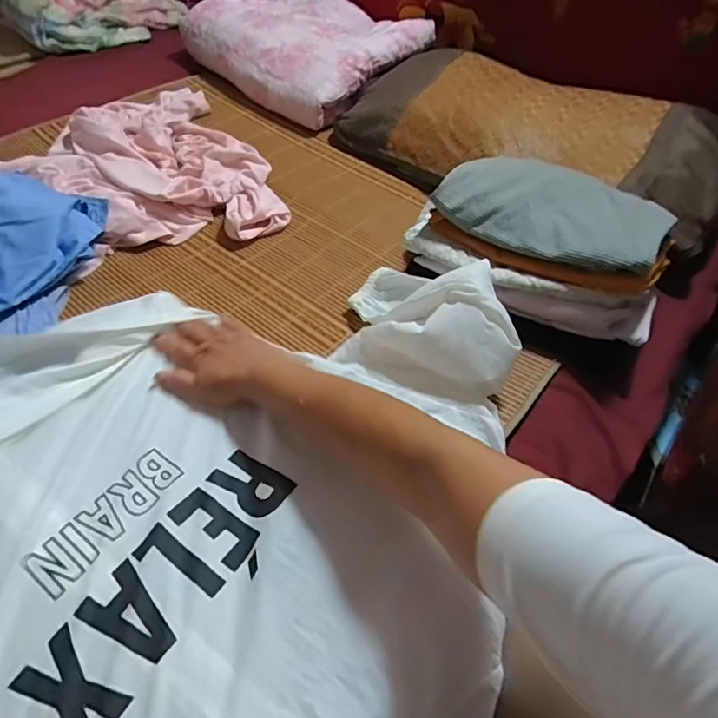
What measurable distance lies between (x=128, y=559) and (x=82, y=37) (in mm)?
1217

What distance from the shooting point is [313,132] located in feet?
3.213

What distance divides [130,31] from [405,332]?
117.4 centimetres

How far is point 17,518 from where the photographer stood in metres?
0.434

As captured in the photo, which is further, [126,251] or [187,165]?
[187,165]

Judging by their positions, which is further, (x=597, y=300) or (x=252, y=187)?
(x=252, y=187)

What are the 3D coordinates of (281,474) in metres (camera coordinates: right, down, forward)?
(-0.074, 0.109, 0.473)

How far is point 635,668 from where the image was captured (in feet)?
0.730

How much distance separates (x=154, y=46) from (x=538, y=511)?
139.9cm

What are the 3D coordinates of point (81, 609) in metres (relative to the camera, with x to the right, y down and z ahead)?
(-0.219, 0.197, 0.394)

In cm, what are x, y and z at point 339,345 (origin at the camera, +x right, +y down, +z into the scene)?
(-2.5, -1.8, 60.7)

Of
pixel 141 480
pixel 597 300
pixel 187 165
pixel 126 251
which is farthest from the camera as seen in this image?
pixel 187 165

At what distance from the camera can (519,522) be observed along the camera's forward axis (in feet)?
0.941

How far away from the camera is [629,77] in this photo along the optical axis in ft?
3.293

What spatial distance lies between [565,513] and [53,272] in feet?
2.123

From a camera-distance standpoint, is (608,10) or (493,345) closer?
(493,345)

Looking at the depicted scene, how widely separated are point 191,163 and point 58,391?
454mm

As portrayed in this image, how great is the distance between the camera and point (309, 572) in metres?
0.406

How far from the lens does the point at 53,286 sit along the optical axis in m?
0.634

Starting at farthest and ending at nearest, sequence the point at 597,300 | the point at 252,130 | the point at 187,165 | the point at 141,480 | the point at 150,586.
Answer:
the point at 252,130
the point at 187,165
the point at 597,300
the point at 141,480
the point at 150,586

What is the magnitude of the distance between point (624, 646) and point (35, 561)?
1.422 ft

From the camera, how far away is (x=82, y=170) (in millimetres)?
758

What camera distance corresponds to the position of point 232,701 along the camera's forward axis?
35.7 cm
